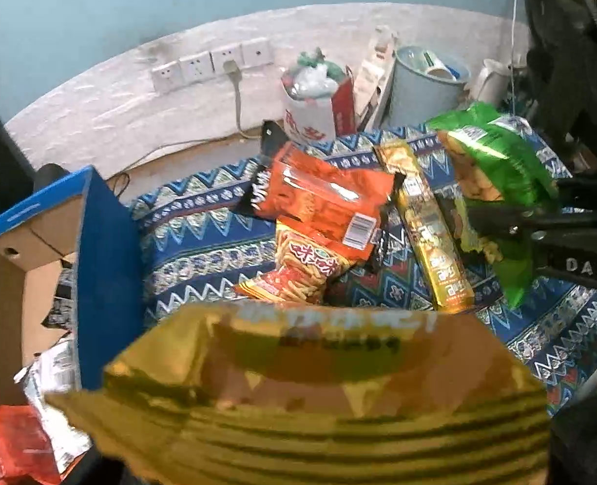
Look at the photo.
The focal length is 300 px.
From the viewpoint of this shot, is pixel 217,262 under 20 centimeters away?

No

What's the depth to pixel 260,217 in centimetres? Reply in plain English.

Roughly 31.5 centimeters from the viewpoint.

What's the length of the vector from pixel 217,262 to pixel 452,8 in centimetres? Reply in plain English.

106.4 centimeters

